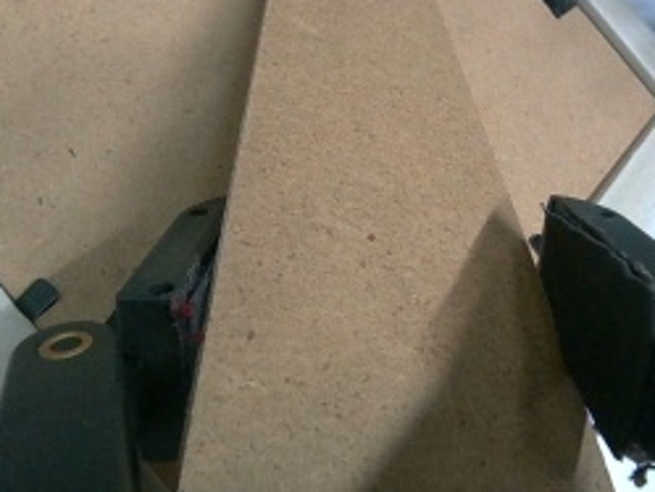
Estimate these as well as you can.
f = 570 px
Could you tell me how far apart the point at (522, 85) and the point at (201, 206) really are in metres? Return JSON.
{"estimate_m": 0.140}
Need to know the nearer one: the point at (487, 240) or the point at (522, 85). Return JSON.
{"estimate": "point at (487, 240)"}
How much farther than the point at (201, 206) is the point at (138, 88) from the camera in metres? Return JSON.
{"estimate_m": 0.038}
